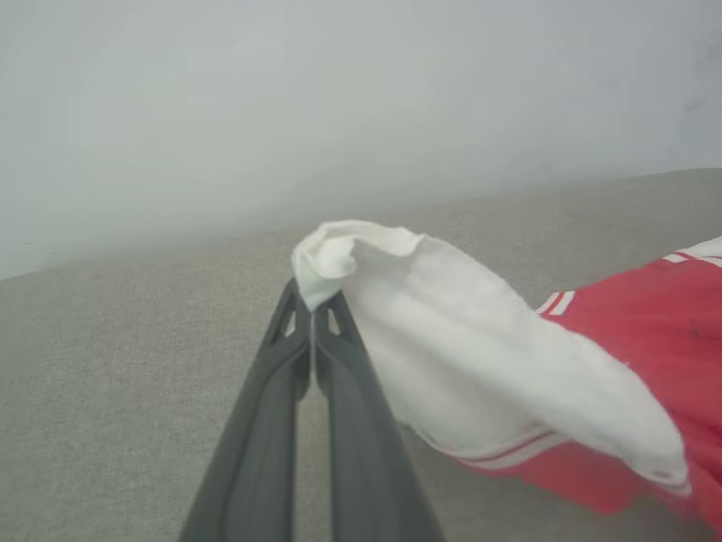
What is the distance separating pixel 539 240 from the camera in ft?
1.27

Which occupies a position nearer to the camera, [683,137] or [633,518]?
[633,518]

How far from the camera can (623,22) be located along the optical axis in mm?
515

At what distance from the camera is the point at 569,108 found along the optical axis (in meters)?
0.58

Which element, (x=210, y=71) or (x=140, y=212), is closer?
(x=210, y=71)

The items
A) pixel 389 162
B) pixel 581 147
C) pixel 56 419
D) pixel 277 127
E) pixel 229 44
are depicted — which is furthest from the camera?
pixel 581 147

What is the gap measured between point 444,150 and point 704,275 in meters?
0.38

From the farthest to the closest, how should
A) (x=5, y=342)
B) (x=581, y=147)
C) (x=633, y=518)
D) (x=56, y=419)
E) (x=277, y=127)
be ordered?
1. (x=581, y=147)
2. (x=277, y=127)
3. (x=5, y=342)
4. (x=56, y=419)
5. (x=633, y=518)

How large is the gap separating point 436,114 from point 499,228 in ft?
0.73

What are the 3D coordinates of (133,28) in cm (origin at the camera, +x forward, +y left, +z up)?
(36.6, 24.9, 26.7)

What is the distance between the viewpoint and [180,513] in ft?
0.67

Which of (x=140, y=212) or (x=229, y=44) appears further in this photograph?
(x=140, y=212)

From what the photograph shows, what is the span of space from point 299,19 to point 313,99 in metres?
0.09

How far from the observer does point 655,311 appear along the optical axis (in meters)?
0.27

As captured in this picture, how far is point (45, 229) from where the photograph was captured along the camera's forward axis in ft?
1.60

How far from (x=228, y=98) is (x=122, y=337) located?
314mm

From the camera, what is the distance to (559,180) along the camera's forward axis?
678mm

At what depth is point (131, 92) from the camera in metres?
0.41

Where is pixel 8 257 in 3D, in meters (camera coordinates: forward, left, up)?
(0.501, 0.537, 0.020)

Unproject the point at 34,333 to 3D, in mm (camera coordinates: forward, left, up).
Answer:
(297, 290, -56)

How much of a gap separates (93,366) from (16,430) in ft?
0.20

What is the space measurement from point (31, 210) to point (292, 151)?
1.234ft

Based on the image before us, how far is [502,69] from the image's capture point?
1.687 ft
